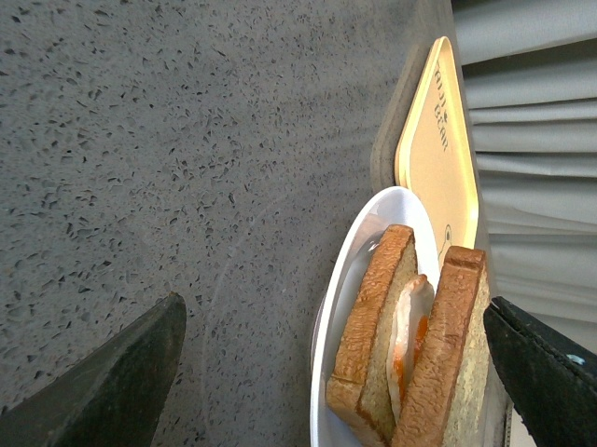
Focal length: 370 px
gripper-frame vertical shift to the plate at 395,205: Down 30 mm
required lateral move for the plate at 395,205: Right
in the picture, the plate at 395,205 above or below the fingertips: Above
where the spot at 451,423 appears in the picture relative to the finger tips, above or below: Below
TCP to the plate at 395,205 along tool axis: 122 mm
